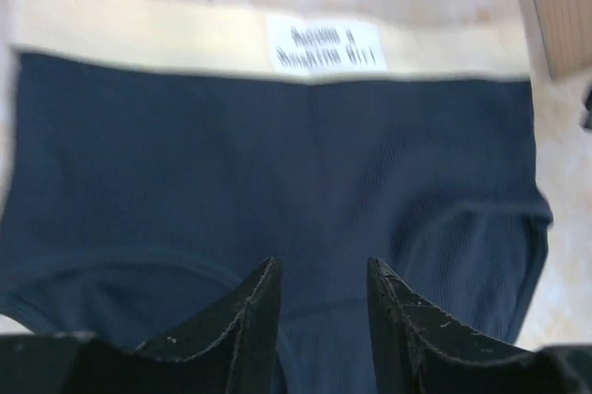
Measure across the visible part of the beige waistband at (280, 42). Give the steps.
Actual size ≈ 29.3 cm
Endpoints: (12, 26), (528, 58)
Apparent size = √((528 − 12)² + (58 − 26)²) = 517 px
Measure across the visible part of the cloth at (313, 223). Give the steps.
Actual size ≈ 29.1 cm
Endpoints: (6, 201), (545, 241)
Apparent size = √((545 − 6)² + (241 − 201)²) = 540 px
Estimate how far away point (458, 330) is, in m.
0.083
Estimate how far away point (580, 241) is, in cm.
28.1
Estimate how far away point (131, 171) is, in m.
0.176
